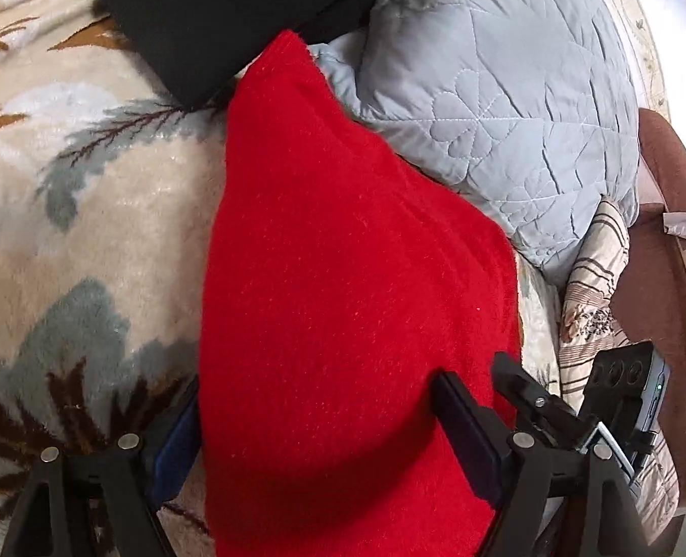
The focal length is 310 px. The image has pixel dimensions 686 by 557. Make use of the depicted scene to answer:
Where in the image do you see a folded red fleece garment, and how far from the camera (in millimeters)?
(340,315), 94 millimeters

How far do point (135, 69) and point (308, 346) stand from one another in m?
0.189

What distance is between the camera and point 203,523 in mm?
86

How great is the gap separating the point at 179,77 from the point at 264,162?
0.093m

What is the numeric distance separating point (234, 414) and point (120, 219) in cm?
9.2

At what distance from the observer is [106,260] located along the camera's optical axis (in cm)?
9.7

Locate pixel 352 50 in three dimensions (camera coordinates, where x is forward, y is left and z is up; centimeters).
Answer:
(20.4, -1.1, 18.5)

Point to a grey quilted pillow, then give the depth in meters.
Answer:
[492,113], 0.202 meters

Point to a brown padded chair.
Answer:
(684, 315)

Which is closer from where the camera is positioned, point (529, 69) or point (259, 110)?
point (259, 110)

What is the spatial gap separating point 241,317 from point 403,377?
0.055 m

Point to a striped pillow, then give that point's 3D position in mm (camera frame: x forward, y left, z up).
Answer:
(588,285), at (364, -373, -5)

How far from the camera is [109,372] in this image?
3.39 inches

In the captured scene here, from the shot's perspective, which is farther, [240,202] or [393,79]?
[393,79]

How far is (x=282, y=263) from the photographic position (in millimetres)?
95

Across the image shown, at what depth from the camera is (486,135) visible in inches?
8.49

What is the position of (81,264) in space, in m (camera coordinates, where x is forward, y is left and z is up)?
(0.089, 0.100, 0.007)

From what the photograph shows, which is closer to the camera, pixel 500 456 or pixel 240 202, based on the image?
pixel 500 456

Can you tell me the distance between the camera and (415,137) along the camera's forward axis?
21.5cm

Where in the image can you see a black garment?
(219, 17)

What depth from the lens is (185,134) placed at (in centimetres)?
13.5

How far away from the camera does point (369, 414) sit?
0.090 m

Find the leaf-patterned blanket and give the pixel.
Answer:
[37, 214]
